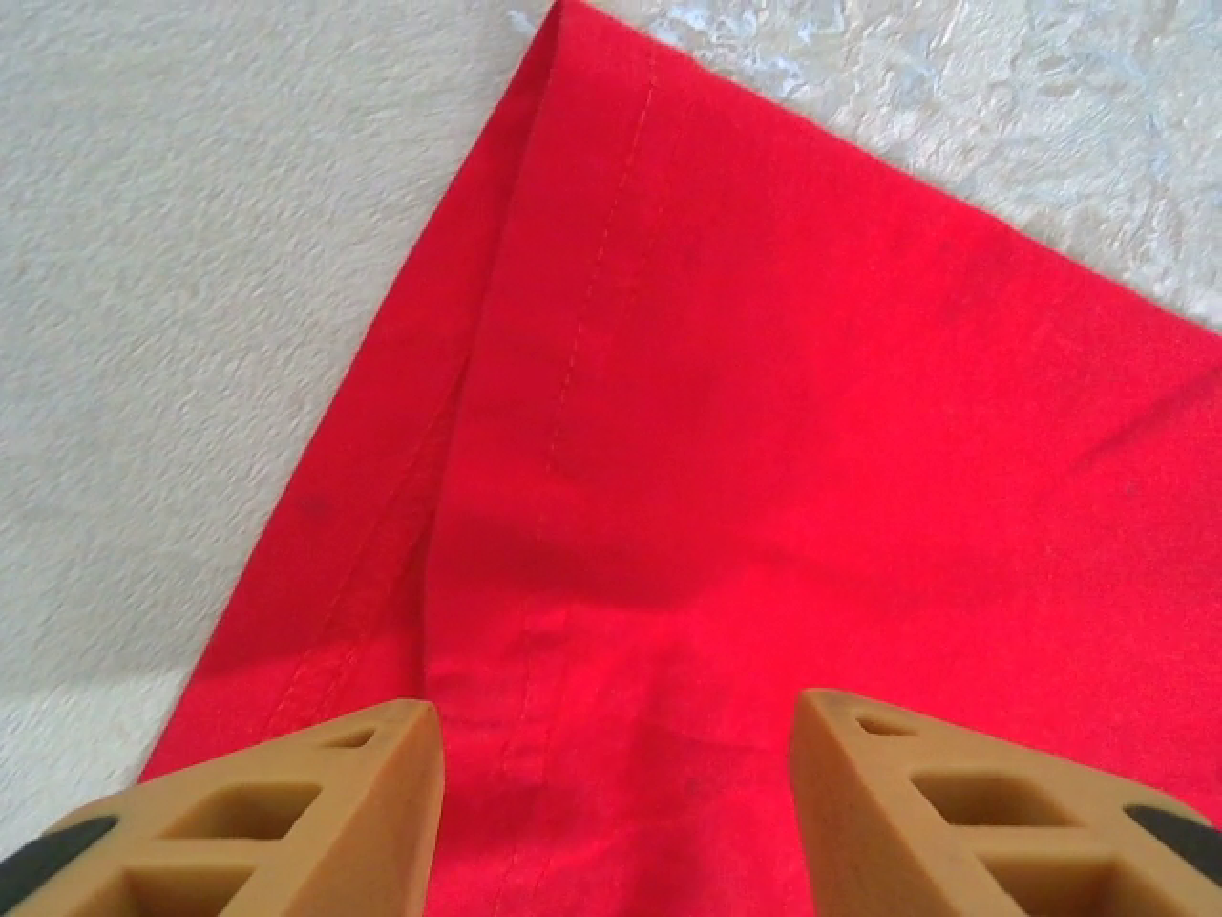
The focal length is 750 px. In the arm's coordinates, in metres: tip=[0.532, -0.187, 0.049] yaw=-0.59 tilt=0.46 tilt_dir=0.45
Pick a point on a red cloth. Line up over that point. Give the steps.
Red cloth: pixel (715, 421)
Going straight down, the gripper lands at: (571, 662)
Offset right in the image ~ 0.022 m
Offset up in the image ~ 0.037 m
Image right, in the arm's axes = (cos(yaw), sin(yaw)) = (cos(-0.59), sin(-0.59)) = (0.831, -0.556)
Image up, in the arm's axes = (-sin(yaw), cos(yaw)) = (0.556, 0.831)
Move = offset right * image right + offset up * image up = 0.022 * (0.831, -0.556) + 0.037 * (0.556, 0.831) = (0.039, 0.019) m
Goal = tip + move = (0.532, -0.187) + (0.039, 0.019) = (0.571, -0.168) m
Length of the move = sqrt(0.039**2 + 0.019**2) = 0.043 m
Already lined up (within 0.02 m)? 0.043 >= 0.02, so no
